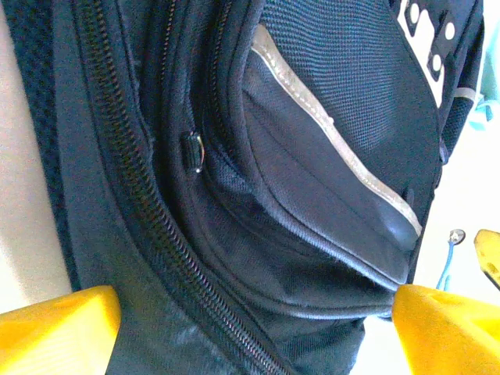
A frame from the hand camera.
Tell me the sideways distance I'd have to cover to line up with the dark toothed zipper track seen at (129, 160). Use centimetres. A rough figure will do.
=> left: 4 cm
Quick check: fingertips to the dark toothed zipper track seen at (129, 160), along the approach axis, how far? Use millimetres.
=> approx. 15 mm
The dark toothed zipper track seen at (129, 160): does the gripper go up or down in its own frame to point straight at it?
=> up
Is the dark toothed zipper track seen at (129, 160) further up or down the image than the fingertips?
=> up
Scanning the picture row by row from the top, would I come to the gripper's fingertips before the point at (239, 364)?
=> yes
